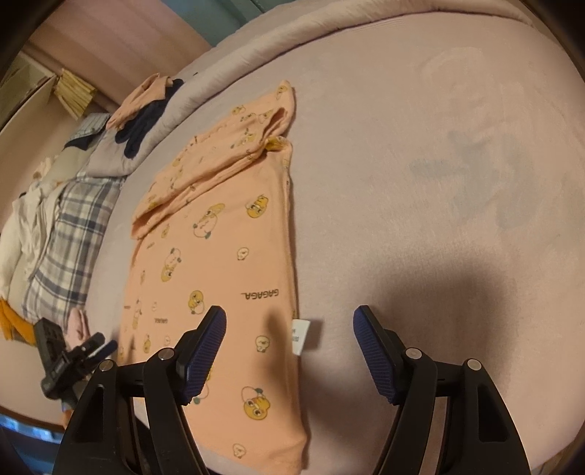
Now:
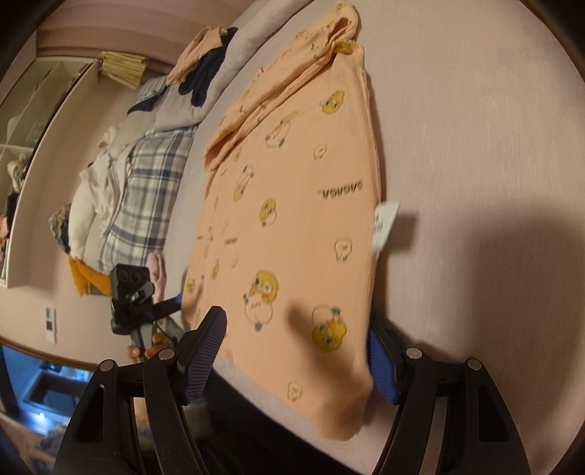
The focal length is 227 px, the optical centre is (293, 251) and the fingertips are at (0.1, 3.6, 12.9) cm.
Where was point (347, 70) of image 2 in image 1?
[274, 176]
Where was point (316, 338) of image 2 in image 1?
[246, 410]
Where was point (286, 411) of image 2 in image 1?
[235, 466]
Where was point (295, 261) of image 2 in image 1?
[223, 351]
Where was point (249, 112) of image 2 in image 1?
[179, 191]
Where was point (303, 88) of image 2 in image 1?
[232, 179]
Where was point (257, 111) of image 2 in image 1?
[187, 191]
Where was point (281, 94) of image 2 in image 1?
[211, 179]
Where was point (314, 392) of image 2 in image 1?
[256, 450]
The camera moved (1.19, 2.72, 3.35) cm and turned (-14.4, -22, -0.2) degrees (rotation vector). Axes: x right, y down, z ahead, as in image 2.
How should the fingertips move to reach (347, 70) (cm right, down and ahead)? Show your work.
In image 1: (274, 176)
Lens distortion: too large to triangulate
Depth by eye ≈ 13.0 cm
Right of the camera ≈ 4.2 cm
Down from the camera ≈ -13.9 cm
From the fingertips = (right, down, depth) - fingertips = (4.2, -13.9, 13.0) - (0.1, 3.6, 12.9) = (4.1, -17.5, 0.1) cm
Between the fingers? no
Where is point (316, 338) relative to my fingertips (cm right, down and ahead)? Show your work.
In image 1: (246, 410)
Lens distortion: too large to triangulate
Depth by eye ≈ 12.0 cm
Right of the camera ≈ 1.2 cm
Down from the camera ≈ 4.9 cm
From the fingertips = (right, down, depth) - fingertips = (1.2, 4.9, 12.0) - (0.1, 3.6, 12.9) = (1.1, 1.3, -0.9) cm
Between the fingers? yes
